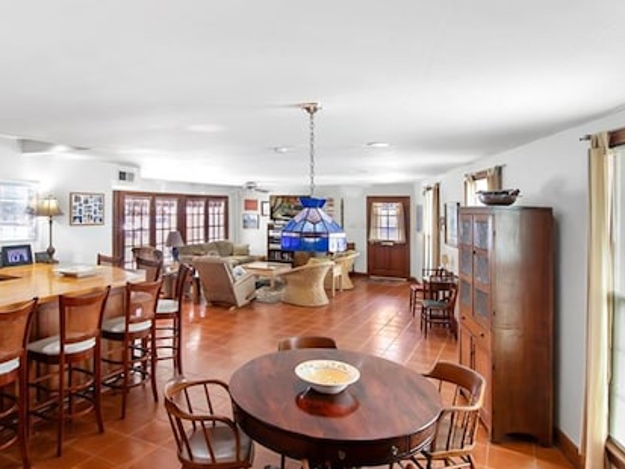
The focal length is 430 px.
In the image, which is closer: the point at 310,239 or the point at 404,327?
the point at 310,239

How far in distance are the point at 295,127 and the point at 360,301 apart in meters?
5.09

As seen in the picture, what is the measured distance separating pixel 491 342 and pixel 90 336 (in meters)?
2.90

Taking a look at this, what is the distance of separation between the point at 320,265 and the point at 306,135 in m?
3.70

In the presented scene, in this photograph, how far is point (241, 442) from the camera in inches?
87.0

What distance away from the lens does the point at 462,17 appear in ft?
5.35

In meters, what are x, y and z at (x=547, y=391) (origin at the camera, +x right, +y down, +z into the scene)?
(1.69, 1.15, 3.36)

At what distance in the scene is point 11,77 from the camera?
2.22 meters

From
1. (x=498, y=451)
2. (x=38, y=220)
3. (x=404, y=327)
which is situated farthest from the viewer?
(x=404, y=327)

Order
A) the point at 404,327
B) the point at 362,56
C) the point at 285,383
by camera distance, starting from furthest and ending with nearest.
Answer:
the point at 404,327, the point at 285,383, the point at 362,56

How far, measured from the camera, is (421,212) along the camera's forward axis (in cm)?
955

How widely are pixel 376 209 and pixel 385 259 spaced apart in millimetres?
1266

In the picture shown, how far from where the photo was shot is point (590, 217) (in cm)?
284

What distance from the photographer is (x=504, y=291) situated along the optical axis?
333 centimetres

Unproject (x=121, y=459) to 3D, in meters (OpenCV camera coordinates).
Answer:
(-1.28, 1.50, 2.74)

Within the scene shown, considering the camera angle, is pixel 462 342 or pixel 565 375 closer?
pixel 565 375

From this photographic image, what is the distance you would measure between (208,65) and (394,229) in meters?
9.24

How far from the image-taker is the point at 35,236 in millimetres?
4891

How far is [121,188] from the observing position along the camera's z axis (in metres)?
7.63

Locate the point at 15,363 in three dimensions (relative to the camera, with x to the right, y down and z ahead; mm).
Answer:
(-1844, 803, 2488)

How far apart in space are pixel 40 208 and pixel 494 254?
4.69 meters

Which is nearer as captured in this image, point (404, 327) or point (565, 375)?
point (565, 375)

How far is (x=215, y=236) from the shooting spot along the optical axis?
433 inches
